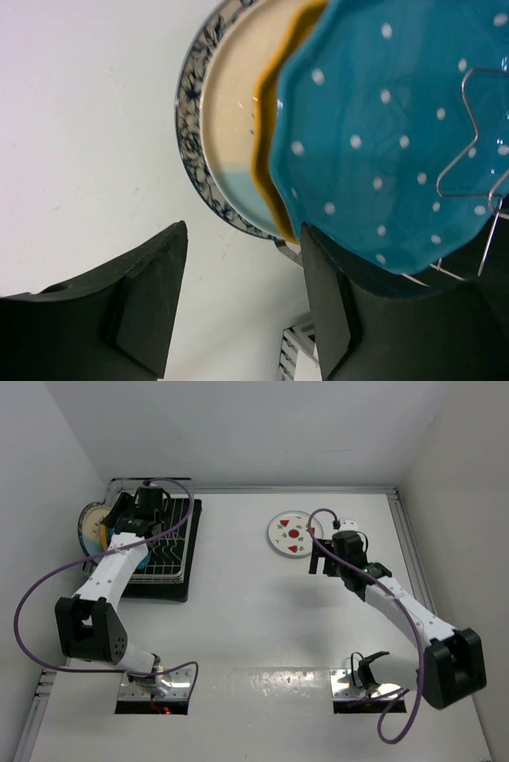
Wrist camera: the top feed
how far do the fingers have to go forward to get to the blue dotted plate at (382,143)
71mm.
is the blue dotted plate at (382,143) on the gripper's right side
Yes.
